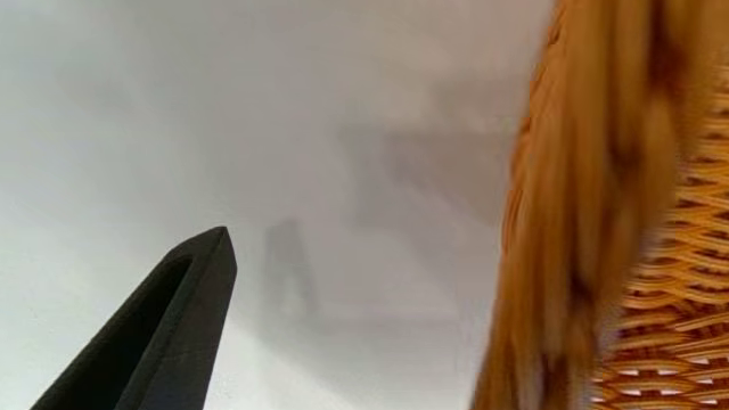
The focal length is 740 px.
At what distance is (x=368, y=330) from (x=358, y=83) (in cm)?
7.0

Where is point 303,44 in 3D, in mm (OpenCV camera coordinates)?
(-11, -30, 144)

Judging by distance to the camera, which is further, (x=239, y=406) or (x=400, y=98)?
(x=239, y=406)

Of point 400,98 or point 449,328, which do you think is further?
point 449,328

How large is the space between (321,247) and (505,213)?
1.72 inches

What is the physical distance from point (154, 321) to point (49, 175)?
67 millimetres

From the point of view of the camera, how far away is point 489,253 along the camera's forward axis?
0.179 metres

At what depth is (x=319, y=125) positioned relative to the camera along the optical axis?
15.5 centimetres

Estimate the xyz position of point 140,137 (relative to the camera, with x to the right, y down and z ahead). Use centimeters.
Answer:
(-4.3, -1.3, 15.3)

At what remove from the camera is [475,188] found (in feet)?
0.546

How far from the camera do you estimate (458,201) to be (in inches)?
6.63

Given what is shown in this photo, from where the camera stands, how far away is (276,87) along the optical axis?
149 millimetres

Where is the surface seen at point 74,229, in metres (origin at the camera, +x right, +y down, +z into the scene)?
(-0.060, 0.006, 0.164)

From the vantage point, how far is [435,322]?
19.1 cm

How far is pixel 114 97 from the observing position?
0.147 meters

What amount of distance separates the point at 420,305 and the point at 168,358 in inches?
3.92

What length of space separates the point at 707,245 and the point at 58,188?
15.1 centimetres

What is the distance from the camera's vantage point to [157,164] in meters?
0.156

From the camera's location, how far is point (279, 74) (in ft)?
0.483

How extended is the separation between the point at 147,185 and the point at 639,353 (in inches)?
5.05
